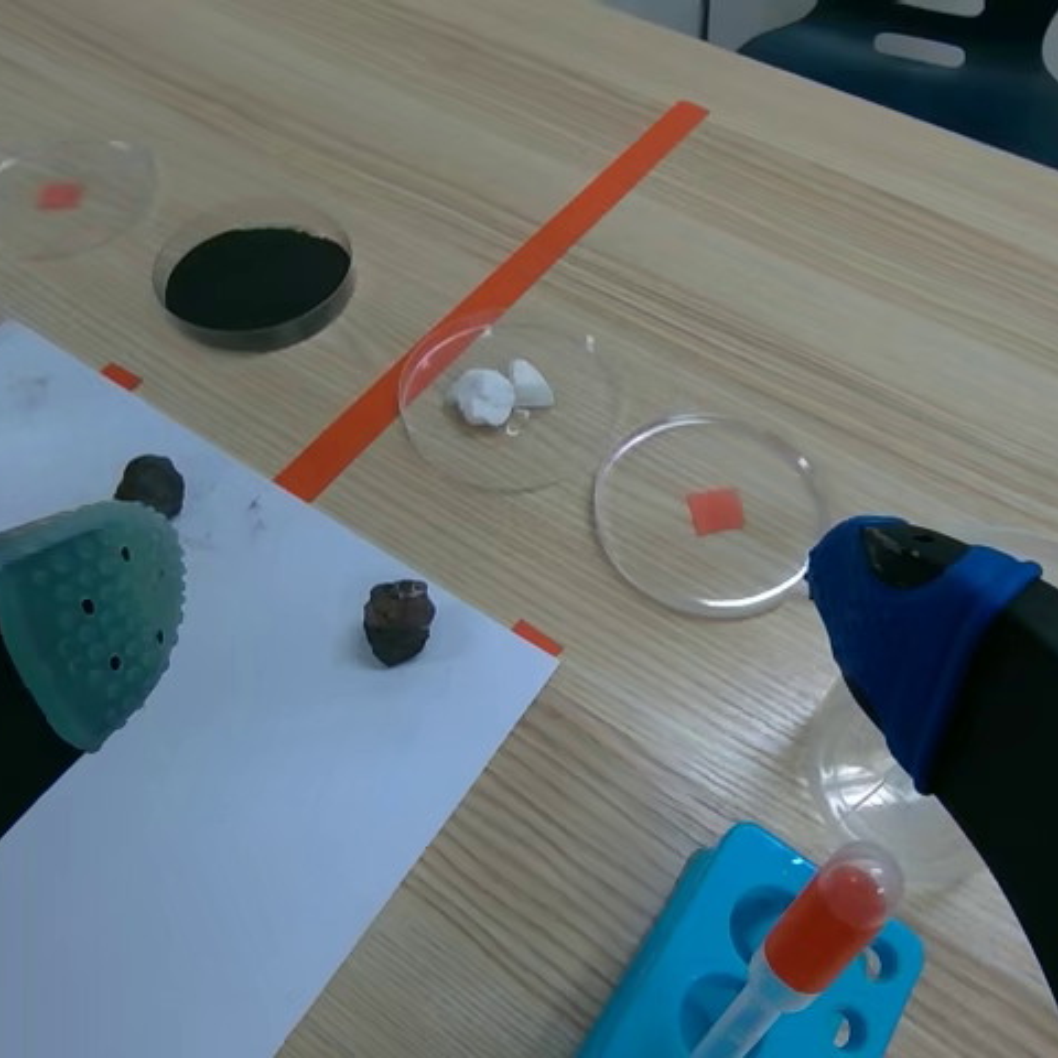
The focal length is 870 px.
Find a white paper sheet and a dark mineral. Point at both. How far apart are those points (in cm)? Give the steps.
White paper sheet: pixel (173, 904), depth ≈ 25.5 cm
Dark mineral: pixel (397, 607), depth ≈ 28.7 cm
Difference in the image plane ≈ 10.6 cm
Depth difference = 28.7 - 25.5 = 3.2 cm
Distance = sqrt(difference in the image plane^2 + depth difference^2) = sqrt(10.6^2 + 3.2^2) = 11.1 cm
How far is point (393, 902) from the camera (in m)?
0.257
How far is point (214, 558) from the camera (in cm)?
31.8
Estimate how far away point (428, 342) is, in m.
0.375
